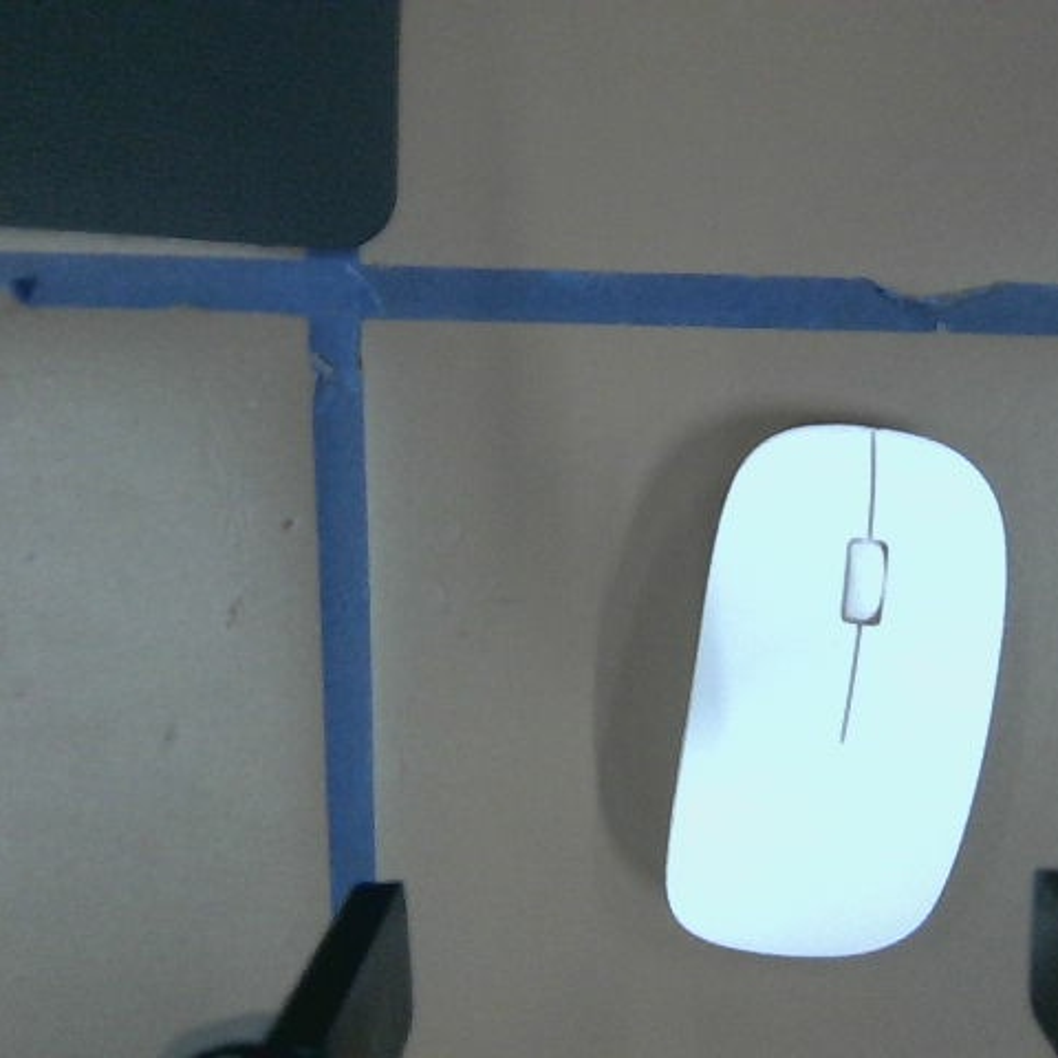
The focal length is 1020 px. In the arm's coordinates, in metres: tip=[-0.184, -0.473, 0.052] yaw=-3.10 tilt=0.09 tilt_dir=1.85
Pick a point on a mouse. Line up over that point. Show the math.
Mouse: pixel (845, 671)
Going straight down, the gripper lands at: (694, 784)
Gap right in the picture ≈ 0.029 m
Gap up in the picture ≈ 0.023 m
Picture right, in the arm's axes = (cos(yaw), sin(yaw)) = (cos(-3.10), sin(-3.10)) = (-0.999, -0.042)
Picture up, in the arm's axes = (-sin(yaw), cos(yaw)) = (0.042, -0.999)
Move = gap right · picture right + gap up · picture up = 0.029 · (-0.999, -0.042) + 0.023 · (0.042, -0.999) = (-0.028, -0.024) m
New position = tip + move = (-0.184, -0.473) + (-0.028, -0.024) = (-0.212, -0.497) m
Length of the move = √((-0.028)² + (-0.024)²) = 0.037 m
Already lined up (within 0.02 m)? 0.037 ≥ 0.02, so no
